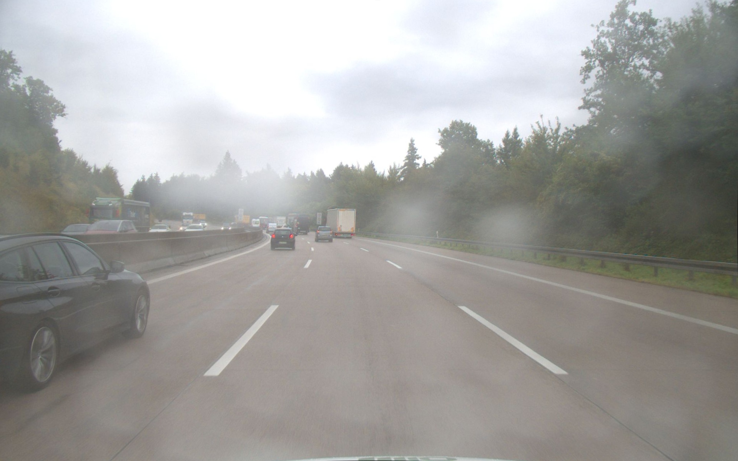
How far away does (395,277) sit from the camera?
1936cm

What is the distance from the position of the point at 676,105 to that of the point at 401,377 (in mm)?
21889

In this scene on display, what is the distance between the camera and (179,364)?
23.0 ft

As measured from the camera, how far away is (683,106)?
2262cm

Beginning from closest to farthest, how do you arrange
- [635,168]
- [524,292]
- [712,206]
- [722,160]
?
[524,292] < [722,160] < [712,206] < [635,168]

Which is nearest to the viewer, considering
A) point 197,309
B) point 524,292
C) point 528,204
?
point 197,309

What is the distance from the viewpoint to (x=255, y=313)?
36.2 feet

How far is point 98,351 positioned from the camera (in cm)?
716

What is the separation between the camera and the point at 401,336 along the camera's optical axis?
897 centimetres

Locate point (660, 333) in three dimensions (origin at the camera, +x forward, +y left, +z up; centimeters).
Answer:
(937, -431, -154)

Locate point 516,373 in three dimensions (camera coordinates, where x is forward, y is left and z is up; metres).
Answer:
(6.73, -1.54, -1.52)

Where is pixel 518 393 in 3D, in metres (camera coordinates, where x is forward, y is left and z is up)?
(5.84, -1.35, -1.50)

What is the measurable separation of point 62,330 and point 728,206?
26.2 meters

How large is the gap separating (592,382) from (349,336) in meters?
3.77

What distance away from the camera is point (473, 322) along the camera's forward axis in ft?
33.6

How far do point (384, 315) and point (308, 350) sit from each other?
3.32 m

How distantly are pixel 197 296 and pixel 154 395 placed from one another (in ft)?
27.8

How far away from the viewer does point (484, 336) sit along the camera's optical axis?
9048 millimetres

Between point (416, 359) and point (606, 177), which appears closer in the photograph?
point (416, 359)

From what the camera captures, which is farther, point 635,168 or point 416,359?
point 635,168

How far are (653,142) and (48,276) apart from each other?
25602mm

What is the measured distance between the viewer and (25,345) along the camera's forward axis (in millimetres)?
5519

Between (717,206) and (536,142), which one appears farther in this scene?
(536,142)
